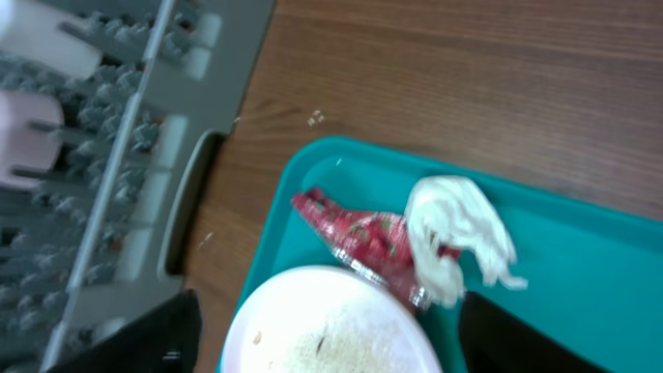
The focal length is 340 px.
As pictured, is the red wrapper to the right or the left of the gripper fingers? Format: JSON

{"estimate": "right"}

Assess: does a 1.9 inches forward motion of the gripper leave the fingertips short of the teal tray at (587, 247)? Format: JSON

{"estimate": true}

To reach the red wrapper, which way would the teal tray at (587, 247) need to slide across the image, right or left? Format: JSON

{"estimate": "left"}

